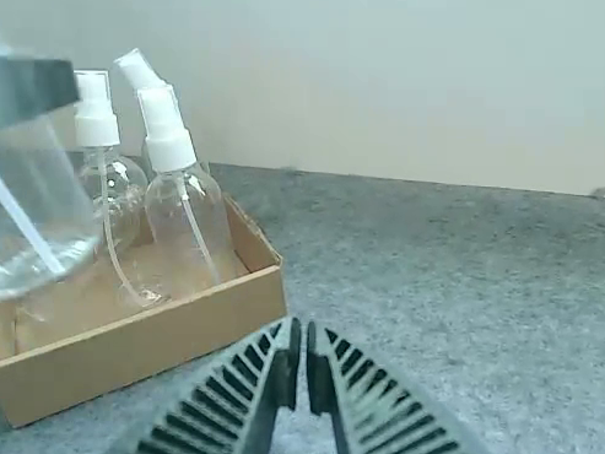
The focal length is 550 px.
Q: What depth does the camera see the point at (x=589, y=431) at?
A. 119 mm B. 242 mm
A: B
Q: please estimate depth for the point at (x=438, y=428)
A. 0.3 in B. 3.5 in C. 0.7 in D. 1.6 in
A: B
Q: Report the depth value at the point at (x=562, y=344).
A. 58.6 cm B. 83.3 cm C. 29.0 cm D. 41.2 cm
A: C
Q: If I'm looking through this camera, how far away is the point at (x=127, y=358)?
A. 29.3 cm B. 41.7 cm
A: A
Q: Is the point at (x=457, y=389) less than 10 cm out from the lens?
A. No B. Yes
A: A
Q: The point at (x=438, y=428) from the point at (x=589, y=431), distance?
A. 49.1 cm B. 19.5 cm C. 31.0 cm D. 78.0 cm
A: B
